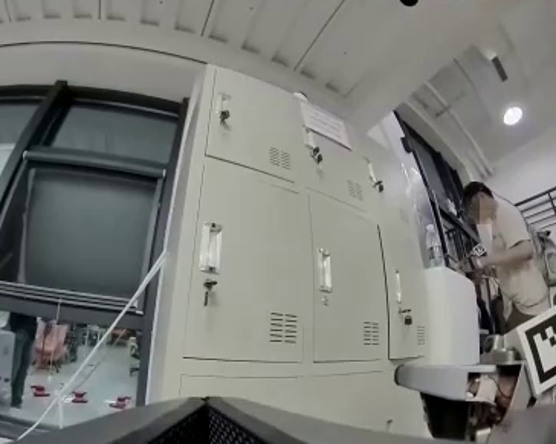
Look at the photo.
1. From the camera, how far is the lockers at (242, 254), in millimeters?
Looks like 478 mm.
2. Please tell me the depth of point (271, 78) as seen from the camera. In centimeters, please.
I'd say 169 cm.
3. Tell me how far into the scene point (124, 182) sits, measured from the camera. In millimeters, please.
I'd estimate 1180 mm.
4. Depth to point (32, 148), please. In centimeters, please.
I'd estimate 86 cm.
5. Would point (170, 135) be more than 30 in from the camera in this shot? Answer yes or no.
Yes
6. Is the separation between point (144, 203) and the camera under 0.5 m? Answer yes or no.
No
